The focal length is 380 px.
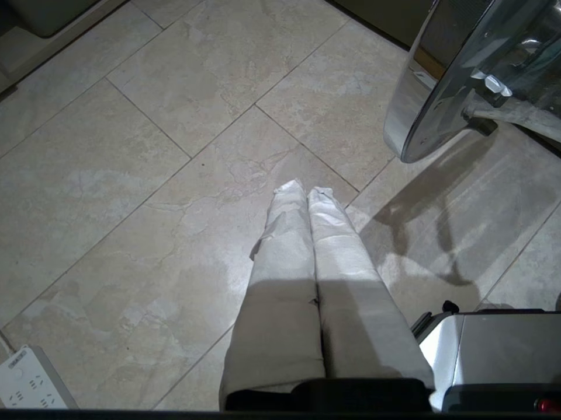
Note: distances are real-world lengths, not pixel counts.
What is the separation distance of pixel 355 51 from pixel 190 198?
1.851 ft

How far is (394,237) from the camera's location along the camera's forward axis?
82.7 cm

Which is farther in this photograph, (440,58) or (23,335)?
(23,335)

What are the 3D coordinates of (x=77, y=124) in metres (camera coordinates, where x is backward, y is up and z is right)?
(-0.910, 0.208, -0.493)

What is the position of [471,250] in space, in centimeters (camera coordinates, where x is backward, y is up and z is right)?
(-81.6, -8.7, 40.7)

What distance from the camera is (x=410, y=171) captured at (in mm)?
876

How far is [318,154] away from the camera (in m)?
0.889

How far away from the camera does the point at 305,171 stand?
34.48 inches

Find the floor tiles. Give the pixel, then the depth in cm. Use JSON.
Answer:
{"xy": [101, 175], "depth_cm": 87.0}

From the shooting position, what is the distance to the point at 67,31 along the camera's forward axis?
0.945m

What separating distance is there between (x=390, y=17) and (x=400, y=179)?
0.407 metres

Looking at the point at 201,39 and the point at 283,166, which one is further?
the point at 201,39

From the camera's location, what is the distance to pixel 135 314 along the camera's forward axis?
2.536ft

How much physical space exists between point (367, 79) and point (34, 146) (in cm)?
82.3

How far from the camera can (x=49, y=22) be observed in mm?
904

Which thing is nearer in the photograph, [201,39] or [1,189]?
[1,189]

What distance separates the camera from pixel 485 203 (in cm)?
85.0

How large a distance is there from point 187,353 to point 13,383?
0.335 metres
